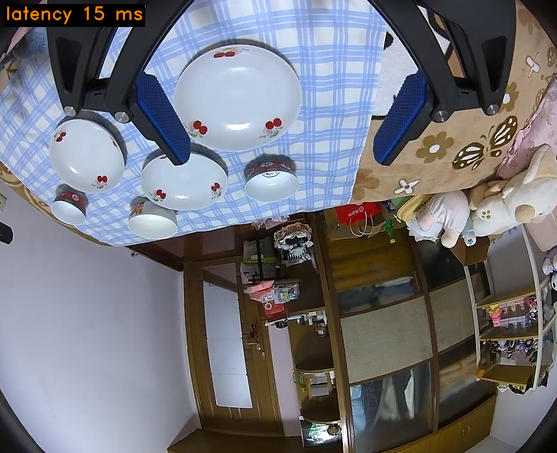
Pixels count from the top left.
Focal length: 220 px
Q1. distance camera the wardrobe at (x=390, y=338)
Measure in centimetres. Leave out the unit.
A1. 117.9

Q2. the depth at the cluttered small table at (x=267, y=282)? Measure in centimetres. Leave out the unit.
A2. 130.3

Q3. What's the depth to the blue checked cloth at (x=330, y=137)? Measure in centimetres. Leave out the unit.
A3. 38.0

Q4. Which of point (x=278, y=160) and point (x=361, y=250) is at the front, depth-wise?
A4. point (x=278, y=160)

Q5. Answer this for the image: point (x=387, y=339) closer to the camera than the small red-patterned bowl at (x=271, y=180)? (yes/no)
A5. No.

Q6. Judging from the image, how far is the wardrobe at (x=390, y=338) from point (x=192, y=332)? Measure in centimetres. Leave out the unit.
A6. 190.2

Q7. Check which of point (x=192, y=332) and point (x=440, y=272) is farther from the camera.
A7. point (x=192, y=332)

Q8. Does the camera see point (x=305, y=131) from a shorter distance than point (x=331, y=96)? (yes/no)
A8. No.

